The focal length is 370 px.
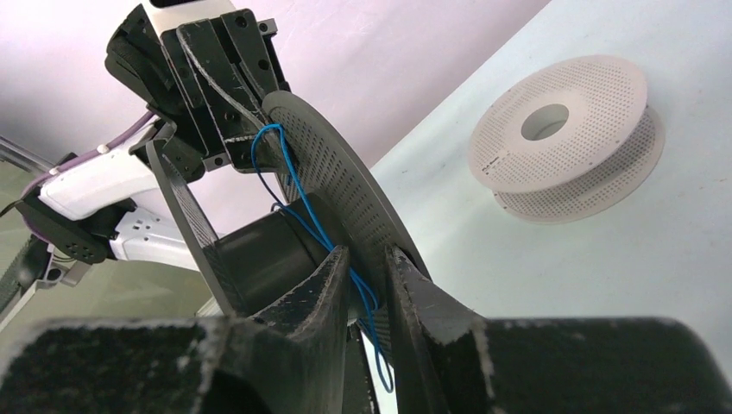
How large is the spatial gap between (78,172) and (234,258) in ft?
1.146

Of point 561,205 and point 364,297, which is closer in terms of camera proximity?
point 364,297

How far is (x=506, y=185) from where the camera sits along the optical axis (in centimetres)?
41.0

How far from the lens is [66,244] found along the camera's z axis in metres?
0.474

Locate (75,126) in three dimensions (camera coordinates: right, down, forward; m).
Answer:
(-0.562, -0.158, 0.702)

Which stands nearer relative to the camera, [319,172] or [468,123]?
[319,172]

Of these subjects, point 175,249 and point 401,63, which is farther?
point 401,63

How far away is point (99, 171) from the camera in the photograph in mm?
405

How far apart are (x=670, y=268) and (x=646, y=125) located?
0.572ft

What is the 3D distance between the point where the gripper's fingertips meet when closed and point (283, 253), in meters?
0.062

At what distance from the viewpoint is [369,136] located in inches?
32.45

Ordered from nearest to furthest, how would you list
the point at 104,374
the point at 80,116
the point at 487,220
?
the point at 104,374 → the point at 487,220 → the point at 80,116

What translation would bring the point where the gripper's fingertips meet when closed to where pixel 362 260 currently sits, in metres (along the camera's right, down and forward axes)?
(-0.003, 0.008, 0.029)

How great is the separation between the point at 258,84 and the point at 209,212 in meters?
0.698

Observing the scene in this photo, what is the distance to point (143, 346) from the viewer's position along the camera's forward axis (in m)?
0.033

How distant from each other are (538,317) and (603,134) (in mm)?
192

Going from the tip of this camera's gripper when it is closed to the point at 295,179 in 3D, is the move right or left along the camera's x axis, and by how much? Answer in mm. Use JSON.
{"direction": "left", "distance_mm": 39}

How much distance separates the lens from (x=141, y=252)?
50.2 centimetres

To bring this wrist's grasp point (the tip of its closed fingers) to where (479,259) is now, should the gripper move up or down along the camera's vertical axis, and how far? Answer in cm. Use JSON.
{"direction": "down", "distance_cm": 4.6}

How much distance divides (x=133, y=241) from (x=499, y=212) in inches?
19.18

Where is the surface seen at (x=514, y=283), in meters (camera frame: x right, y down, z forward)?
(0.161, 0.083, 0.412)

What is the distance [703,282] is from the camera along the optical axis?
0.296 meters

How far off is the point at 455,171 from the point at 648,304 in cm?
33.2

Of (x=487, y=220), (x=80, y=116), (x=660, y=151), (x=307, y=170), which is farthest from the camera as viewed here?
(x=80, y=116)

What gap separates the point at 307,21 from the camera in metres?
0.676

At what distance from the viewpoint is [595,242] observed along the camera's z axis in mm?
375

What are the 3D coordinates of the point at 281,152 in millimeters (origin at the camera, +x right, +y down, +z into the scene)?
(-49, -32, 207)
